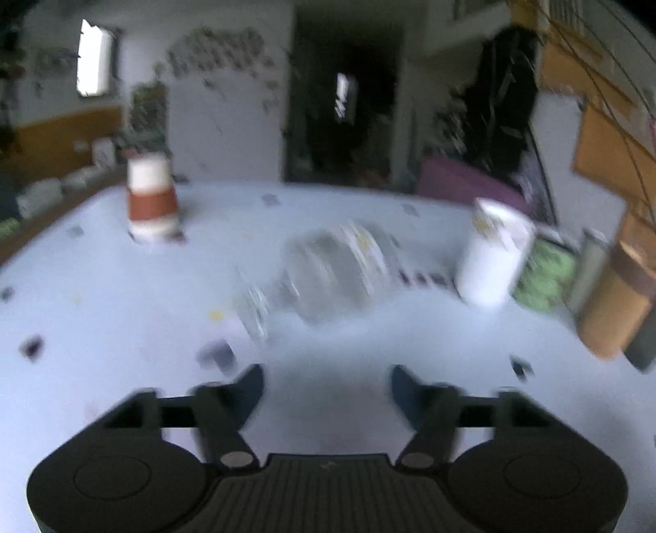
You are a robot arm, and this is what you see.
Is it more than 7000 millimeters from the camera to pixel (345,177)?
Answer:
nope
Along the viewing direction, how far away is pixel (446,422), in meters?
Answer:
Close to 0.071 meters.
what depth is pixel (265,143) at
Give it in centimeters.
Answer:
The camera is 238.8 centimeters from pixel (265,143).
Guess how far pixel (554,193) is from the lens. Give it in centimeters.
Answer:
That's 67.5 centimeters.
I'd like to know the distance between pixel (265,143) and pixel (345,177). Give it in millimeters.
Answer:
1293 millimeters or so.
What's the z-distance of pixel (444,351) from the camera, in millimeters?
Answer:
I'd say 236 millimeters.
